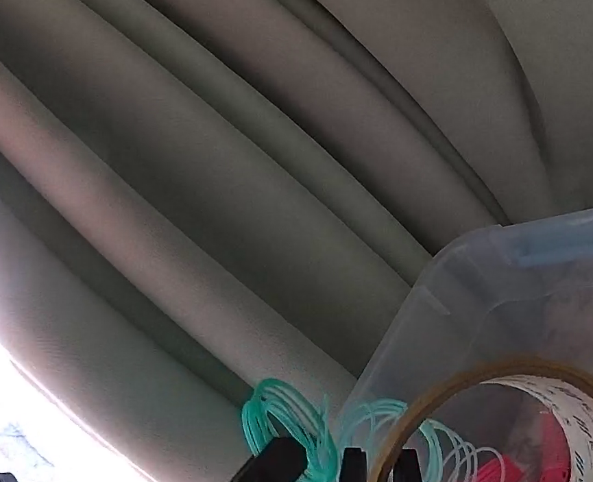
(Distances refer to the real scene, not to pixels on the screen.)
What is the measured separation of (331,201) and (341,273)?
0.200 ft

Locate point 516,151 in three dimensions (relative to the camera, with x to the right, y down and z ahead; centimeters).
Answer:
(17.9, -8.5, 31.9)

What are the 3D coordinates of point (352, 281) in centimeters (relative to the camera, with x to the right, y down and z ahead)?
(4.5, 3.3, 34.1)

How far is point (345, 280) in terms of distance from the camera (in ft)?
1.116

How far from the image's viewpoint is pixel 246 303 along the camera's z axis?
283 millimetres

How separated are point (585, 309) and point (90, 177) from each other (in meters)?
0.406

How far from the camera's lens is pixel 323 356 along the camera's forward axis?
297mm

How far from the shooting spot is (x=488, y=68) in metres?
0.283

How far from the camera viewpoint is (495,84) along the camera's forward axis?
28.9 centimetres

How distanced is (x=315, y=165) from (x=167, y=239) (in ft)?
0.459

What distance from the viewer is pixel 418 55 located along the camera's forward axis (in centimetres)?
30.4

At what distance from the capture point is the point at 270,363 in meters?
0.282

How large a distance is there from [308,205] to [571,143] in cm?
21.6

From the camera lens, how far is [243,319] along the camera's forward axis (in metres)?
0.280

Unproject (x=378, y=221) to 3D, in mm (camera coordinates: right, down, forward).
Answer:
(69, -17, 357)

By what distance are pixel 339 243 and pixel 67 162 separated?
21.8 cm

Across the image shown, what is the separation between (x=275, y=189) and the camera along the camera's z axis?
0.330 m
